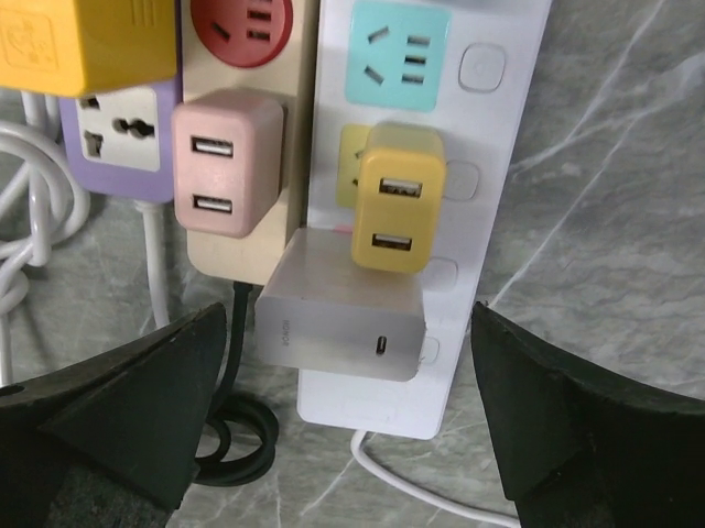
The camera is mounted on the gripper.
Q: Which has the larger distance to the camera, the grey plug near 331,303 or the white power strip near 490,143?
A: the white power strip
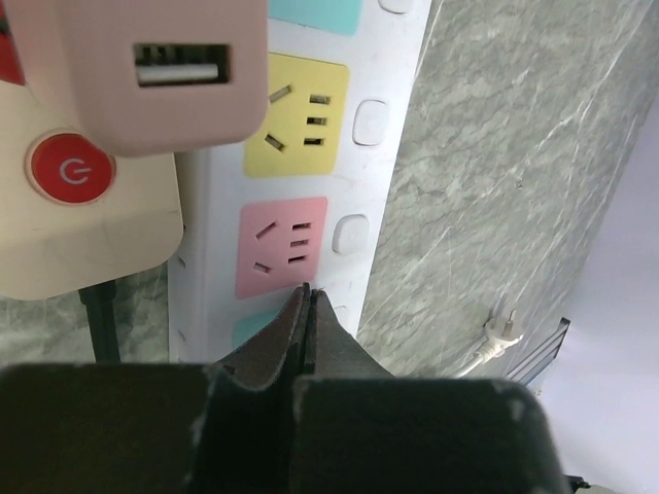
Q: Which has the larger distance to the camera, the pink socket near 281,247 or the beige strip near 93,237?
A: the pink socket
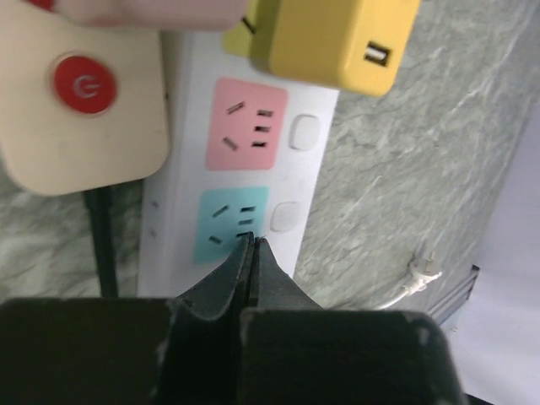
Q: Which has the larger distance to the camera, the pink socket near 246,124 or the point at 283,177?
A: the point at 283,177
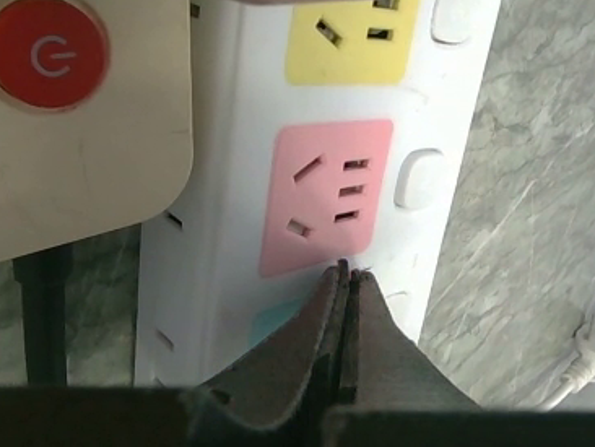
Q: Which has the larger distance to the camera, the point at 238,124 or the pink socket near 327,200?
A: the pink socket near 327,200
